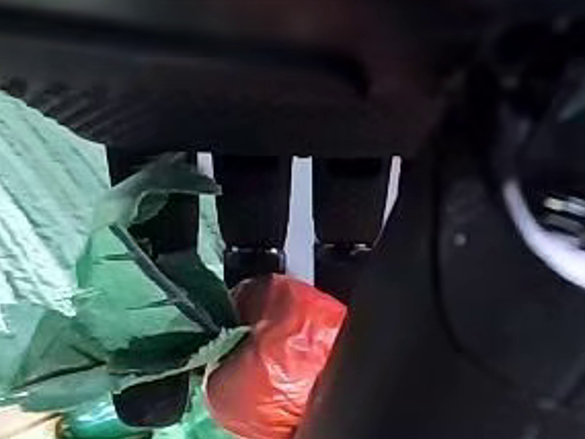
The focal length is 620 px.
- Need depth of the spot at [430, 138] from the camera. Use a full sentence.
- The spot at [430, 138] lies at roughly 2.6 in from the camera.
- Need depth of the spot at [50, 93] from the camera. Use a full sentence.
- The spot at [50, 93] lies at roughly 2.7 in from the camera.
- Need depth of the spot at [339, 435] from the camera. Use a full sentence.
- The spot at [339, 435] lies at roughly 2.7 in from the camera.
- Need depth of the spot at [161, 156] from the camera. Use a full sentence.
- The spot at [161, 156] lies at roughly 4.6 in from the camera.
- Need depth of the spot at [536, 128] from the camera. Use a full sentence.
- The spot at [536, 128] lies at roughly 2.1 in from the camera.
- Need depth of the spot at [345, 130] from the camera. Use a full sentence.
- The spot at [345, 130] lies at roughly 3.0 in from the camera.
